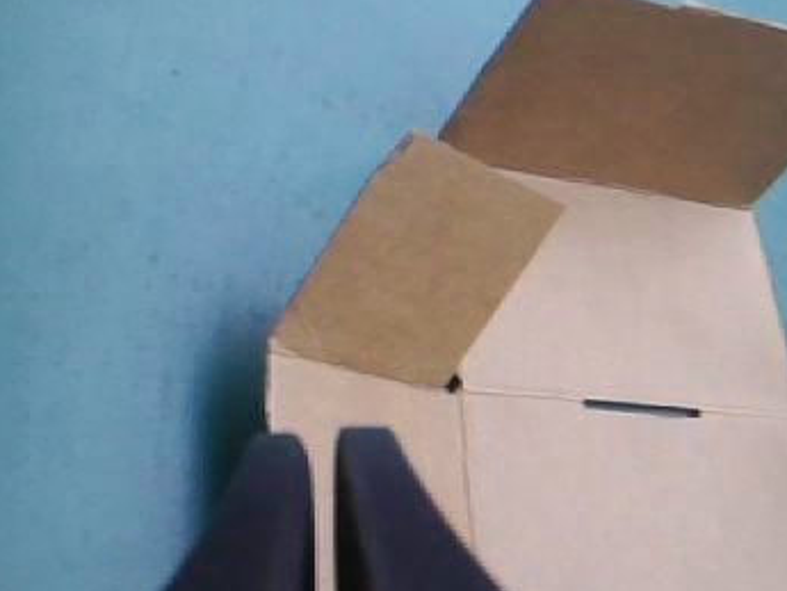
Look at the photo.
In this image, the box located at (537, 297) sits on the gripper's right.
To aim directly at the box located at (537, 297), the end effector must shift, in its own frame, down.
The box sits 470mm from the camera.
